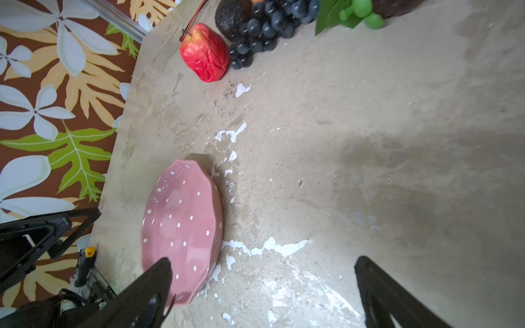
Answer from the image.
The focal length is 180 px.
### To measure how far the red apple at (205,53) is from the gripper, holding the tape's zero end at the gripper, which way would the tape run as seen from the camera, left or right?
left

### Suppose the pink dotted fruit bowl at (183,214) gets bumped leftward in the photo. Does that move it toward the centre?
no

